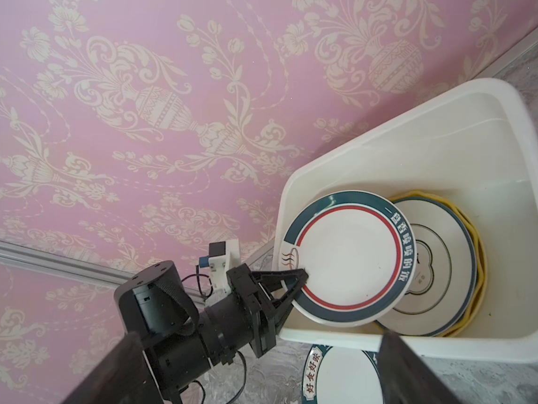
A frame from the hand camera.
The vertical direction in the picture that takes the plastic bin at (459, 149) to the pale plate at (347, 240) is down.
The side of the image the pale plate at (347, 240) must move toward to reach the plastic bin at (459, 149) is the right.
